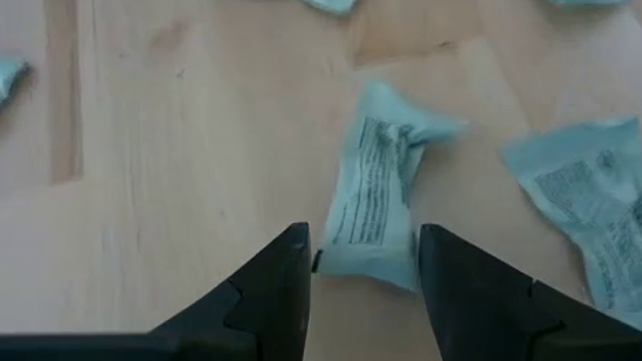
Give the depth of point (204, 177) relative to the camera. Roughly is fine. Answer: 129 mm
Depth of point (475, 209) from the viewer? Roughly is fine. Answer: 119 mm
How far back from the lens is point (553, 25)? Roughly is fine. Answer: 135 mm
